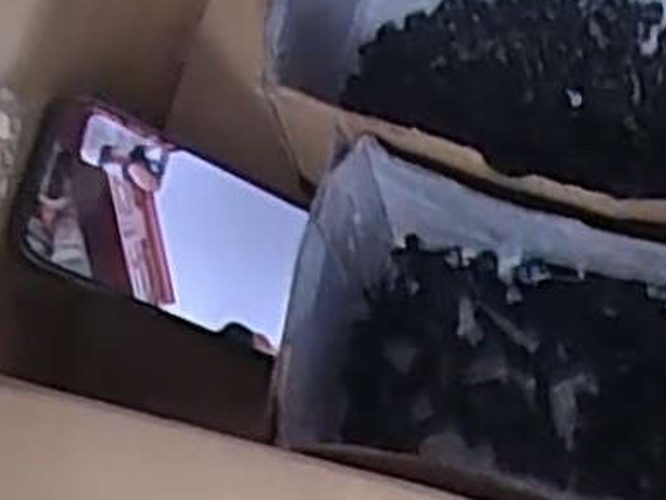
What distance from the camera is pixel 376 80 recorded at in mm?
565

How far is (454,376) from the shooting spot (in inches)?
20.52

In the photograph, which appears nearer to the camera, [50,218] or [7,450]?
[7,450]

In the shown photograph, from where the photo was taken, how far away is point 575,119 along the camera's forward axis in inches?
21.69

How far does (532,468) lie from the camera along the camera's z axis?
50.3 cm

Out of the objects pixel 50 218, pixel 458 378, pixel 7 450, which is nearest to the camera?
pixel 7 450

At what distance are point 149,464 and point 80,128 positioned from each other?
5.96 inches

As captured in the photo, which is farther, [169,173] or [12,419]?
[169,173]

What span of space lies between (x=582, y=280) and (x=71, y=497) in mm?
242

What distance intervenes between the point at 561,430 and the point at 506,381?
0.102 feet

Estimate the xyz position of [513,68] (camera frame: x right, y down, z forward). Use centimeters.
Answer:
(8.1, -8.1, 56.4)

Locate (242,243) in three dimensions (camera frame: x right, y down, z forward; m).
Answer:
(-0.037, -0.002, 0.514)

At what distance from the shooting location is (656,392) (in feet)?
1.67

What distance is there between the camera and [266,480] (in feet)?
1.27

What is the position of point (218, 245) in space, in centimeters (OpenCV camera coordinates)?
(-4.6, -0.1, 51.0)

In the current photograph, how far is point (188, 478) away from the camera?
387 millimetres

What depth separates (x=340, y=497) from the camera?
38.3cm

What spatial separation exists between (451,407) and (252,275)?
0.326 feet

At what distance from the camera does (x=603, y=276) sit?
526 mm

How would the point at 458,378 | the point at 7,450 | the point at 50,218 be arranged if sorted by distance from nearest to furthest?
1. the point at 7,450
2. the point at 50,218
3. the point at 458,378

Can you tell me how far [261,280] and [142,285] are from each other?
5.3cm

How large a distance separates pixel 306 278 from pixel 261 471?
9.4 centimetres
